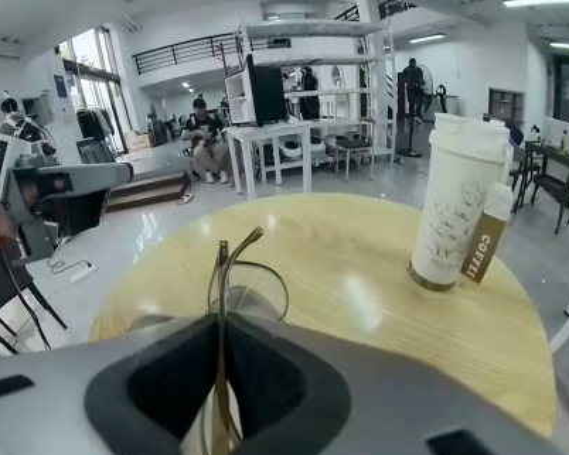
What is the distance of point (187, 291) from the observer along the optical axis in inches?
10.24

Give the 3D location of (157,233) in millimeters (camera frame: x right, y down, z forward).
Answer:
(-1184, 77, 1778)

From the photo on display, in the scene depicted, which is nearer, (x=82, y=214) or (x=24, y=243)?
(x=24, y=243)

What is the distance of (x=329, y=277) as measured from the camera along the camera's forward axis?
29.0 centimetres

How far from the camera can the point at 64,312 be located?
0.928 meters

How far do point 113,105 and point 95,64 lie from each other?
1.393 metres

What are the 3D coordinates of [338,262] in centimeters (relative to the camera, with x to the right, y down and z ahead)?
(7.9, 4.9, 31.5)

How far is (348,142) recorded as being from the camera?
2.540 meters

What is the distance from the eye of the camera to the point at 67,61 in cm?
217.5

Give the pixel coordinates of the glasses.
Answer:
(239, 267)

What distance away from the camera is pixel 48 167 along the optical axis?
0.131 meters

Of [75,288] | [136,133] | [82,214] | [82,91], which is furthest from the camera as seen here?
[136,133]

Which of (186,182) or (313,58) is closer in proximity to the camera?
(313,58)

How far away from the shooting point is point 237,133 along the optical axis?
1.554m

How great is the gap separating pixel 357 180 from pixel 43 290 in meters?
3.418

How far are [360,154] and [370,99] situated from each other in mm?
1103

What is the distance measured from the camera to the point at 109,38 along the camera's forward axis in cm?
383.2

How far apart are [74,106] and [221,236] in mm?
4941
